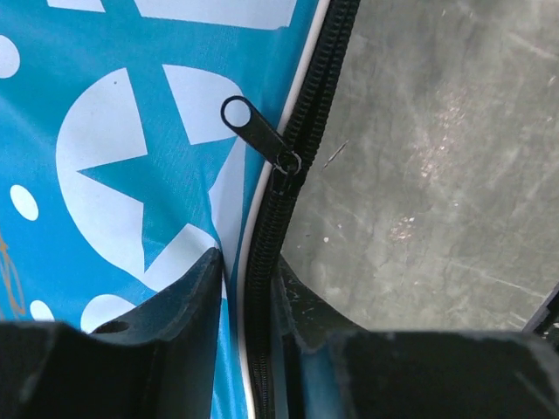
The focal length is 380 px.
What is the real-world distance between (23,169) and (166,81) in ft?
0.32

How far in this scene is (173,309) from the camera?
3.34 inches

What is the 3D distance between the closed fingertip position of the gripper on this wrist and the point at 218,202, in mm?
27

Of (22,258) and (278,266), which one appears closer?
(278,266)

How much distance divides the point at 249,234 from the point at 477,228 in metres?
0.13

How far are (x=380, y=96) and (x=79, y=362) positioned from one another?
0.16m

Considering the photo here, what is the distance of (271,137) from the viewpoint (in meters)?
0.10

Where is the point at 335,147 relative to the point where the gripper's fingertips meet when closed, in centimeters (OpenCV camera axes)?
(4.0, -4.8, 3.4)

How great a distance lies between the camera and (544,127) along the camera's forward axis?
6.53 inches

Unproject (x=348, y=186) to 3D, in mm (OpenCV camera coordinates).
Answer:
(34, -12, 190)

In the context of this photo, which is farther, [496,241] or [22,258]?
[22,258]

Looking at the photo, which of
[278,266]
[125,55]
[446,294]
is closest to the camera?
[278,266]

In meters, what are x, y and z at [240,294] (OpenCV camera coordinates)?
(-0.013, 0.027, 0.121)

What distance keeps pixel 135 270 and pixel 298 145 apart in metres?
0.12

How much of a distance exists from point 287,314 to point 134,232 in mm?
120

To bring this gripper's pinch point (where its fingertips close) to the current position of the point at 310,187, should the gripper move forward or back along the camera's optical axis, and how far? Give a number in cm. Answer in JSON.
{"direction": "forward", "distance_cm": 4.4}

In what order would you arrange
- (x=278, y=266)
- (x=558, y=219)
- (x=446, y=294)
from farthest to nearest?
(x=446, y=294), (x=558, y=219), (x=278, y=266)

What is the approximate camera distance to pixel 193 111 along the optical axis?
153 mm

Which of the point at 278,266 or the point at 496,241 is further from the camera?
the point at 496,241

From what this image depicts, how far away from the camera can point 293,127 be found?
0.352 feet

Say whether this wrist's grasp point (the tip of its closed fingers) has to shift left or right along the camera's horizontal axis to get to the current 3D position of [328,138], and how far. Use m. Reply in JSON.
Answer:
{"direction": "right", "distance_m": 0.036}

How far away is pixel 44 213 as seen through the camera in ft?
0.63

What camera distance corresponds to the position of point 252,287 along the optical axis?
11.9 cm

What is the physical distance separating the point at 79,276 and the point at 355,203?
6.03 inches

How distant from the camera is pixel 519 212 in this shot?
0.18 meters

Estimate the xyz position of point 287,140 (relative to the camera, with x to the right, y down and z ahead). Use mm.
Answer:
(2, -19, 107)

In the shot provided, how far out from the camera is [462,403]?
0.101ft
